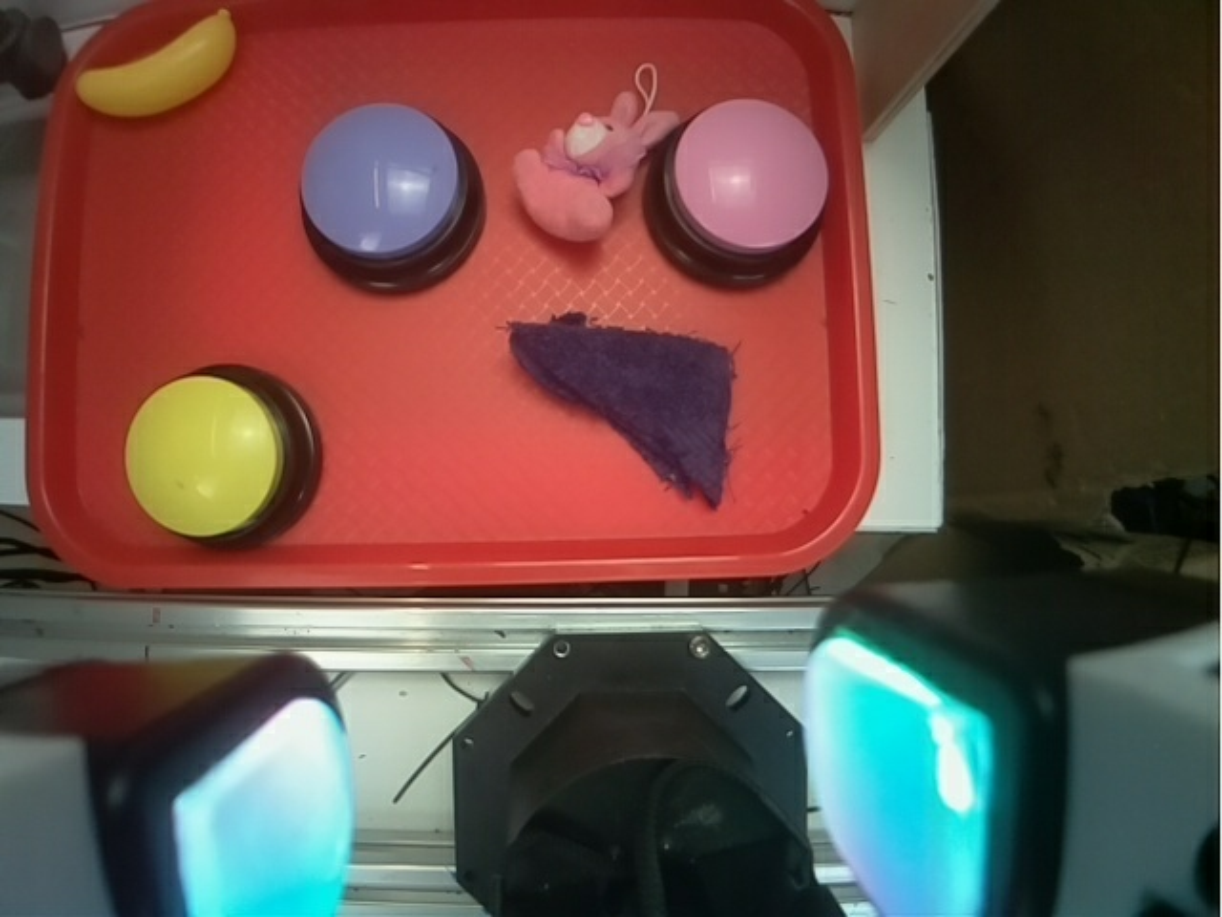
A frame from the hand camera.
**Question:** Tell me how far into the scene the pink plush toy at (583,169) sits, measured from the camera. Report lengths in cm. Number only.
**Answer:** 28.1

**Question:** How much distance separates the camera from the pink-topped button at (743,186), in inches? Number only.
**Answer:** 11.1

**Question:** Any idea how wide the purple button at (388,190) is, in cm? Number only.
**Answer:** 8.0

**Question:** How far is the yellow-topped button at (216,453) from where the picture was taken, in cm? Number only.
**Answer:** 25.8

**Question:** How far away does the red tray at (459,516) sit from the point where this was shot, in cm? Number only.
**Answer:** 30.0

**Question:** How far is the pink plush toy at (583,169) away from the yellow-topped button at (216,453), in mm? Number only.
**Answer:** 202

